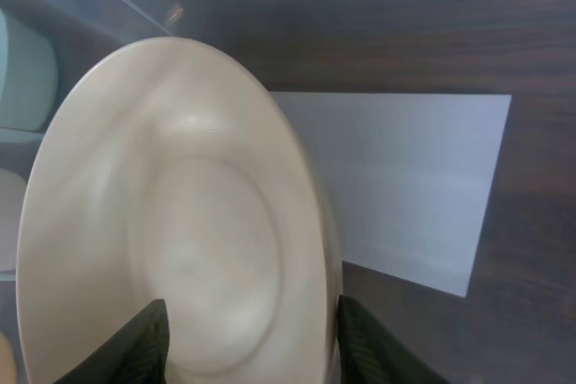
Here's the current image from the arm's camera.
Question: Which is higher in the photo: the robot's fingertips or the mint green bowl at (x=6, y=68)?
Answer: the mint green bowl at (x=6, y=68)

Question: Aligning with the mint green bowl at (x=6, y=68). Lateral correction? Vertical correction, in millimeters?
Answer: left: 194 millimeters / up: 46 millimeters

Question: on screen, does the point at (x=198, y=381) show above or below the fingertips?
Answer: below

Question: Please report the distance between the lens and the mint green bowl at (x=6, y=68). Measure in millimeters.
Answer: about 278 millimeters

